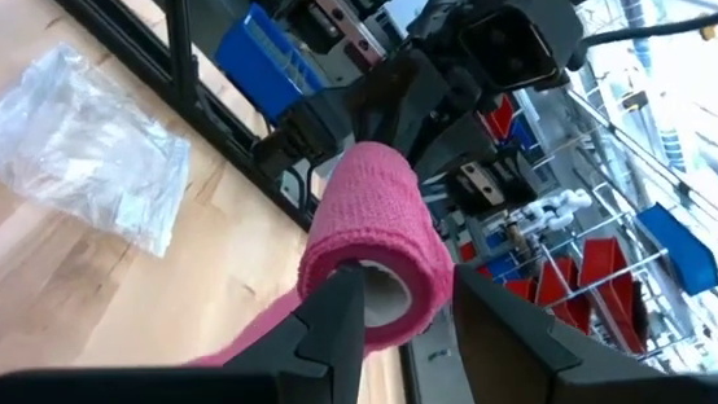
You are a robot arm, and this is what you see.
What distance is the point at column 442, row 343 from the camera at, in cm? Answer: 329 centimetres
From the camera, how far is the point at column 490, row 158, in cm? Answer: 26 centimetres
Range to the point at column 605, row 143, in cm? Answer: 441 centimetres
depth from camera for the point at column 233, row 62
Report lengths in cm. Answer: 181 centimetres
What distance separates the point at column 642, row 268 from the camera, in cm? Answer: 274 centimetres
